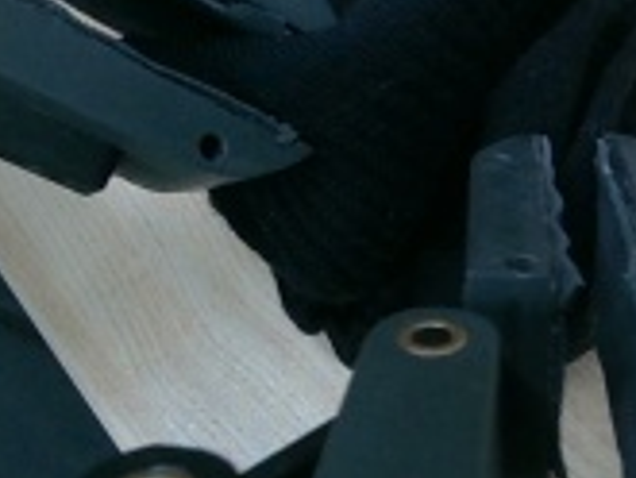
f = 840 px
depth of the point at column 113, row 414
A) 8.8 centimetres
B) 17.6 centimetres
B
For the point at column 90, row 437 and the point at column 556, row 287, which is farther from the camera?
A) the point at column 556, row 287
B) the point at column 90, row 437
B
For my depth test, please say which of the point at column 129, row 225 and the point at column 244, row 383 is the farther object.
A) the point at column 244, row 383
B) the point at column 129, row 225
B
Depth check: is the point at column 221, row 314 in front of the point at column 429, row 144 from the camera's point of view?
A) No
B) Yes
A
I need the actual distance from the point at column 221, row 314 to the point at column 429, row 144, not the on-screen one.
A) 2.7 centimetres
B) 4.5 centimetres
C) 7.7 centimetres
C
